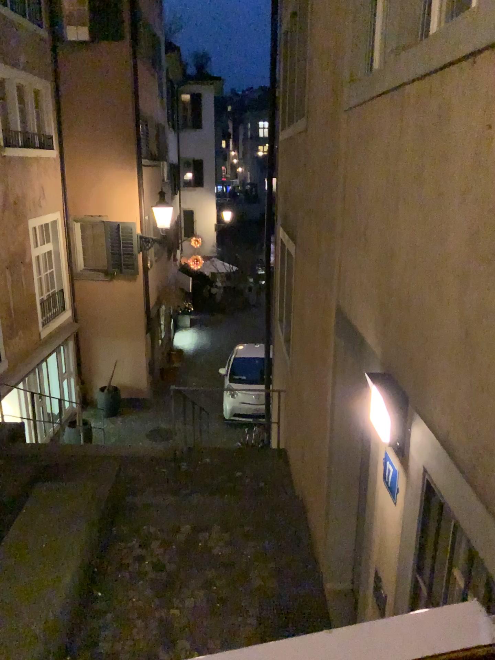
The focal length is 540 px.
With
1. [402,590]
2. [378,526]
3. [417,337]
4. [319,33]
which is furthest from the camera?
[319,33]

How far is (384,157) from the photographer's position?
8.07 feet

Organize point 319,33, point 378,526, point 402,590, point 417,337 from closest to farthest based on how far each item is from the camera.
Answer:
point 417,337 → point 402,590 → point 378,526 → point 319,33

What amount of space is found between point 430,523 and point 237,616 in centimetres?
253

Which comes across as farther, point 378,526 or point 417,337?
point 378,526

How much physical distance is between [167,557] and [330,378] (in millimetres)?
2132

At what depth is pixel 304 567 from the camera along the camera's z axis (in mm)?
4441

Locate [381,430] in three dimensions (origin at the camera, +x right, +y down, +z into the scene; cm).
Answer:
(58, 46, 232)

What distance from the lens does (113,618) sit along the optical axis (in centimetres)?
391

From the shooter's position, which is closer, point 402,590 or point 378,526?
point 402,590

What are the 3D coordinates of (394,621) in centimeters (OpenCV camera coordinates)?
(16, 33, 60)

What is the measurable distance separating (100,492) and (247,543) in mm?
1355

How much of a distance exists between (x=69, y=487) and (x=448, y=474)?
3.63 meters

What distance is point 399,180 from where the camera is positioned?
2217 millimetres

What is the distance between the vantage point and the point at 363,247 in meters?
2.87

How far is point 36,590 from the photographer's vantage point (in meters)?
3.36

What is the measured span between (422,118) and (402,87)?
306 mm

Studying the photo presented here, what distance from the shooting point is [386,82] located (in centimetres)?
234

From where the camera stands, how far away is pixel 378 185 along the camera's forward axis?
8.40 feet

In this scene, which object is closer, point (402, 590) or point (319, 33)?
point (402, 590)

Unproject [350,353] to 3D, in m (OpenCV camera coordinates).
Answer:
(0.62, 0.18, 3.25)

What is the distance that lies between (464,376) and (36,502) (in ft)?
12.0

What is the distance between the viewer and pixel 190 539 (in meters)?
4.80
